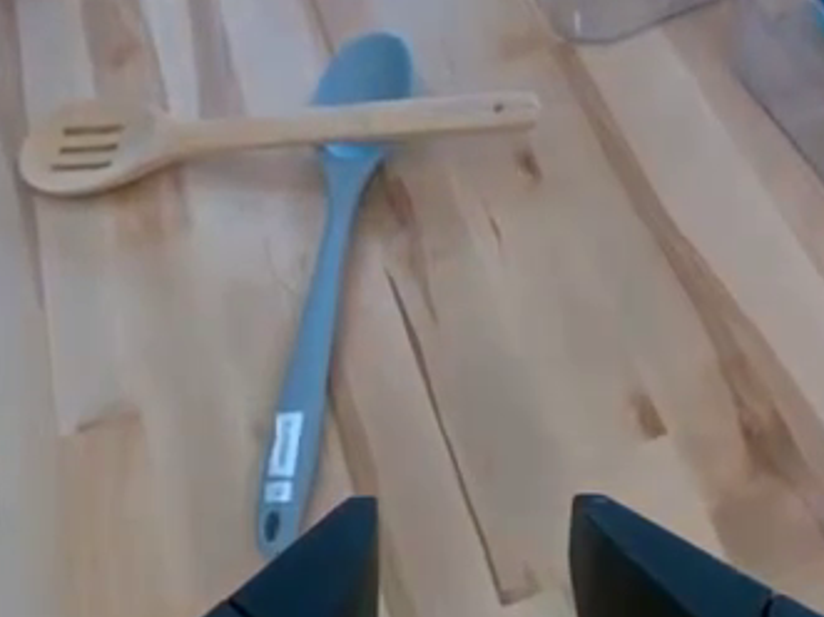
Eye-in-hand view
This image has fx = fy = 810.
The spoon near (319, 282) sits 285 millimeters from the gripper's fingertips.
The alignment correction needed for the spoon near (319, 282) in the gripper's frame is 55 millimeters to the left and 26 millimeters down.
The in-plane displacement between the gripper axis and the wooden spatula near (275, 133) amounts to 81 millimeters to the left and 38 millimeters up.
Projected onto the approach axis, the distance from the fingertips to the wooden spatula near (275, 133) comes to 335 millimeters.
